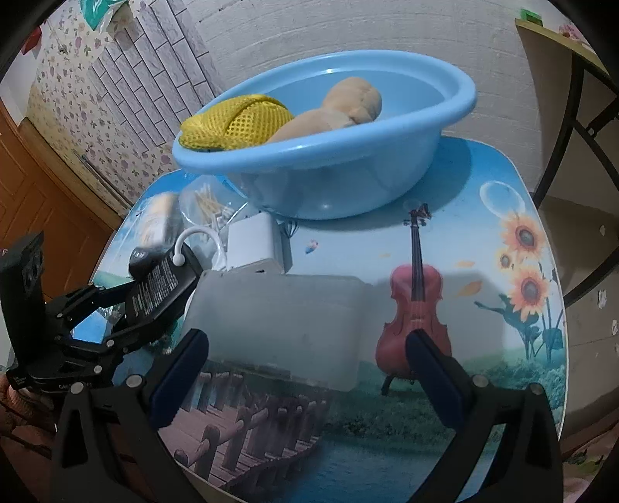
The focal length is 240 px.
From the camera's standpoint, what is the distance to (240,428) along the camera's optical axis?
11.9 centimetres

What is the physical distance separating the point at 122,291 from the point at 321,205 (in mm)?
210

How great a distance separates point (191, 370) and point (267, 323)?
1.95 inches

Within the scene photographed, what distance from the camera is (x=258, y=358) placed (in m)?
0.11

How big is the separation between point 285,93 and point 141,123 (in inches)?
37.16

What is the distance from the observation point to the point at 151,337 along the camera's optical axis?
159mm

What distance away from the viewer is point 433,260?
14.5 cm

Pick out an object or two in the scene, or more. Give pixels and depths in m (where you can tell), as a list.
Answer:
- frosted plastic box (279, 329): 0.119 m
- blue plastic basin (348, 163)

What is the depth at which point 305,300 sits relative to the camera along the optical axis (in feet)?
0.41

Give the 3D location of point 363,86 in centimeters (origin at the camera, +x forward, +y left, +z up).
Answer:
(13.7, -4.2, 12.8)

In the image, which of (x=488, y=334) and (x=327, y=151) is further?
(x=488, y=334)

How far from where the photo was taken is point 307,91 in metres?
0.24

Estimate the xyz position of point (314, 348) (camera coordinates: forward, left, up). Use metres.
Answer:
(0.111, -0.004, -0.043)

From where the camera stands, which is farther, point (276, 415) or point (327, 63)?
point (327, 63)

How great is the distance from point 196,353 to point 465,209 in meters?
0.20

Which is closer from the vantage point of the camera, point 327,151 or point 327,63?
point 327,151

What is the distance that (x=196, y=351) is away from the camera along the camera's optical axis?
0.09 m

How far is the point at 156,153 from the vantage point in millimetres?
897
